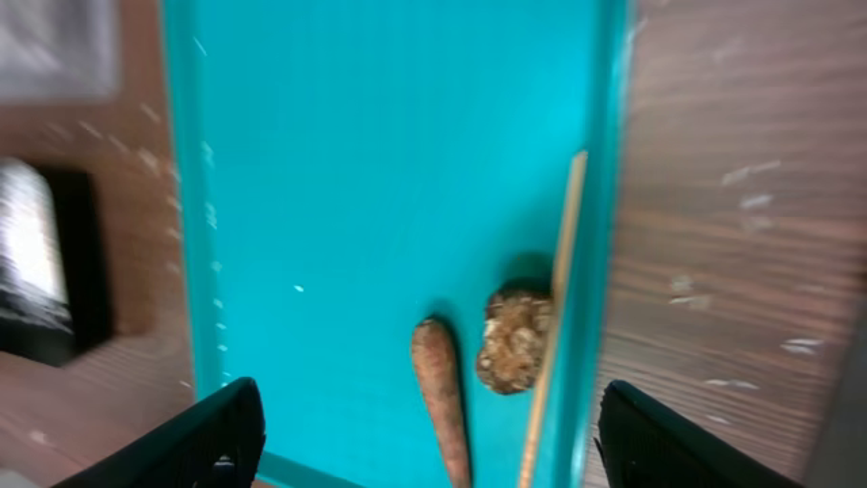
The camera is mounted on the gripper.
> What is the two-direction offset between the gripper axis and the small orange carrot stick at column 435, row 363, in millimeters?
right by 3 / down by 101
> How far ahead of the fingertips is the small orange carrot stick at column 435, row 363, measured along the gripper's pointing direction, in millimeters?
133
